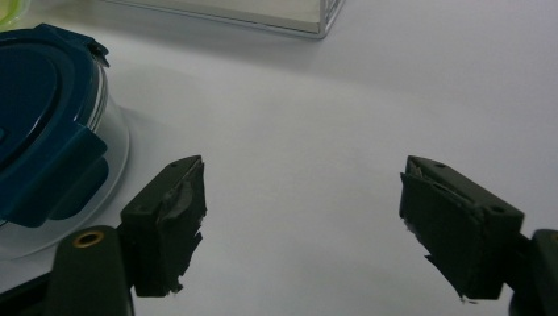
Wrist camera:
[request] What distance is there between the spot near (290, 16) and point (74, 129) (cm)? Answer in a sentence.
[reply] That's roughly 18.9 cm.
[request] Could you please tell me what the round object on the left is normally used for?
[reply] It is normally used for storing food.
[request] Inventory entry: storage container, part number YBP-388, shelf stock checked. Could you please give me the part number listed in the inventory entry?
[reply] YBP-388
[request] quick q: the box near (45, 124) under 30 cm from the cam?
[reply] yes
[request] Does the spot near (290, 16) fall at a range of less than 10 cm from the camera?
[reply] no
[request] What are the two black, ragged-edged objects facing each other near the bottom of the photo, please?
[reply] They are the fingers of the gripper, with worn or torn covering on them.
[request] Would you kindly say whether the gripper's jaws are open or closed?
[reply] The gripper's jaws are open, with a gap between them.
